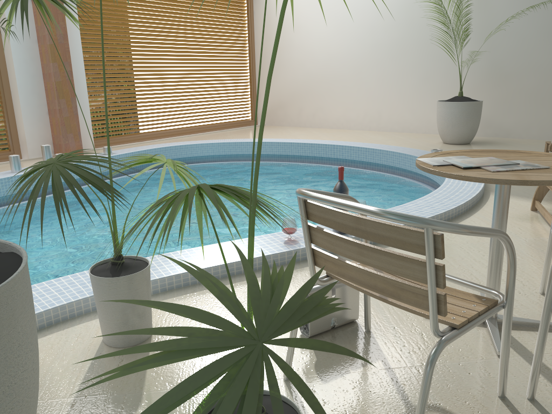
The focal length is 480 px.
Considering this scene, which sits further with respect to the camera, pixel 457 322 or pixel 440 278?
pixel 457 322

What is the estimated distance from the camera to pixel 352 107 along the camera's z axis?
945 centimetres

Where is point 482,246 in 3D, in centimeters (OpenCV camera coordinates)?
(132, 25, 304)

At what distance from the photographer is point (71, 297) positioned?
2.30 metres

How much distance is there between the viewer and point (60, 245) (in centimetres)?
407

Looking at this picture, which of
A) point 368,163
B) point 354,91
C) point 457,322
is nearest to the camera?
point 457,322

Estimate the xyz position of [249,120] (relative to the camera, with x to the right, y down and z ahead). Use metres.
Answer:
(-0.60, -1.96, 10.84)

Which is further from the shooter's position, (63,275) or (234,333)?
(63,275)

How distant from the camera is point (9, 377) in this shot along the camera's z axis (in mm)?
1109

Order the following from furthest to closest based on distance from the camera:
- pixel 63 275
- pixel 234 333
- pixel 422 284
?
1. pixel 63 275
2. pixel 422 284
3. pixel 234 333

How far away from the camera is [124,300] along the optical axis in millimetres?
785

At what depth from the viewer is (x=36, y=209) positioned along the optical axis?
5232 millimetres

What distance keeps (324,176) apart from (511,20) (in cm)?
398

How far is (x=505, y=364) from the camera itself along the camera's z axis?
1.59 meters

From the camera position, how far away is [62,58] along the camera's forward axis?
22.2ft

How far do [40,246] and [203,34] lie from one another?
6.88 meters

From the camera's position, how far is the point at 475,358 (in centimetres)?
186

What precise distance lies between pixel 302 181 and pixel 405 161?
135 cm

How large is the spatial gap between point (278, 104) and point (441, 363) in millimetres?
9207

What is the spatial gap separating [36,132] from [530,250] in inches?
258

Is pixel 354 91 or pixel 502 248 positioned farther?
pixel 354 91

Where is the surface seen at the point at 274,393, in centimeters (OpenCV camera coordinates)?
(0, 26, 66)

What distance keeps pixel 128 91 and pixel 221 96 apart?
7.67 feet
